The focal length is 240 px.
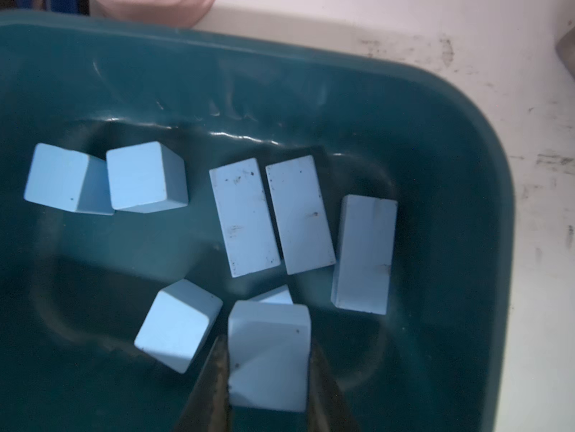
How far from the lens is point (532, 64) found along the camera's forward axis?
0.551ft

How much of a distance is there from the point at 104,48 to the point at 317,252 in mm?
136

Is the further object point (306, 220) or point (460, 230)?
point (306, 220)

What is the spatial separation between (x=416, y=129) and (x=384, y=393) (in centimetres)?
12.9

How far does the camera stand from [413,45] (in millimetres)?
166

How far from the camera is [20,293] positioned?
131 millimetres

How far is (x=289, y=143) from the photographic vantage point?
0.509 ft

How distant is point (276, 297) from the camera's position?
141 mm

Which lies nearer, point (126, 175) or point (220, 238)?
point (126, 175)

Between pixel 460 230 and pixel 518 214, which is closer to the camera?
pixel 460 230

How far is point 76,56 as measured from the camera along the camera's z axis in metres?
0.105

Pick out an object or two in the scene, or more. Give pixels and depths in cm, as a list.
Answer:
- dark teal rounded plastic tub (372, 112): 11.8 cm

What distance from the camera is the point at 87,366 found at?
12.9cm

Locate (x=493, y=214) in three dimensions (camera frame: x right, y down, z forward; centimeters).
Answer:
(8.0, -0.1, 10.0)

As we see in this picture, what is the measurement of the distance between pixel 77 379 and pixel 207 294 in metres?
0.077

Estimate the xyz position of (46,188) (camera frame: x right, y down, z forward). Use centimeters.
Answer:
(-12.8, -1.4, 11.9)

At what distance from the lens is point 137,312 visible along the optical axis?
0.482 ft

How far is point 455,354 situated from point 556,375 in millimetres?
111
